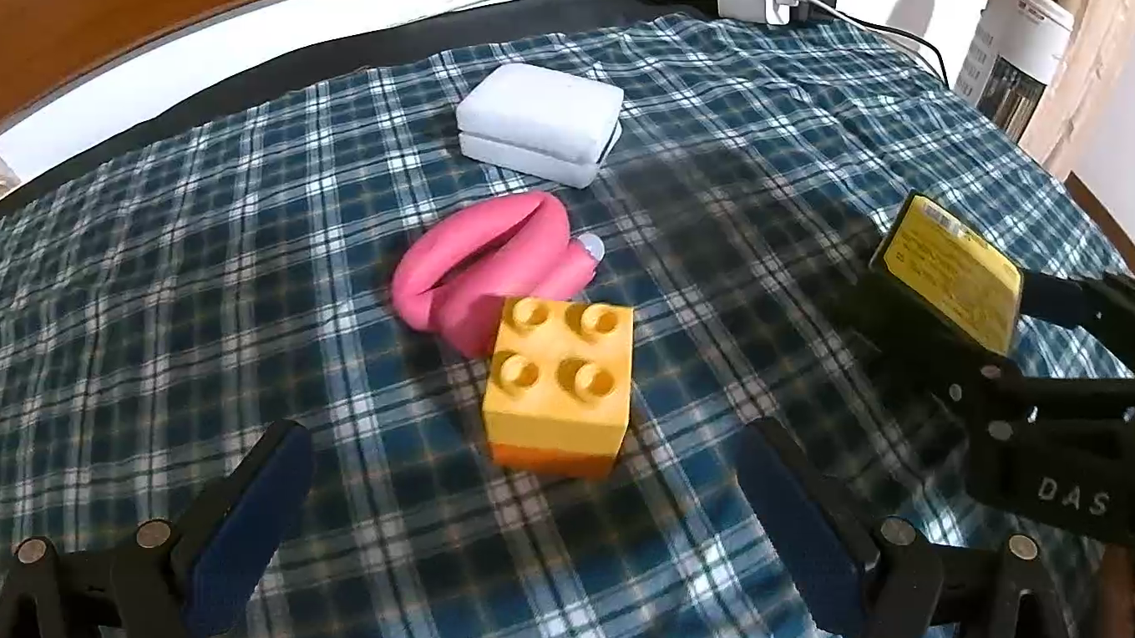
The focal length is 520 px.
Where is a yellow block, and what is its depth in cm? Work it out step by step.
Pixel: (558, 384)
Opposite edges: (486, 380), (631, 394)
Apparent size = √((631 − 486)² + (394 − 380)²) = 146 px
Real size ≈ 3.1 cm
Depth = focal length × real size ÷ apparent size = 520 × 3.1 ÷ 146 = 11.0 cm
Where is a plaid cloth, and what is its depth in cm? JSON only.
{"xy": [193, 271], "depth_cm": 18.1}
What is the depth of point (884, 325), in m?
0.14
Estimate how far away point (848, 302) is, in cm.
15.6
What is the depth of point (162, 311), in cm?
16.7
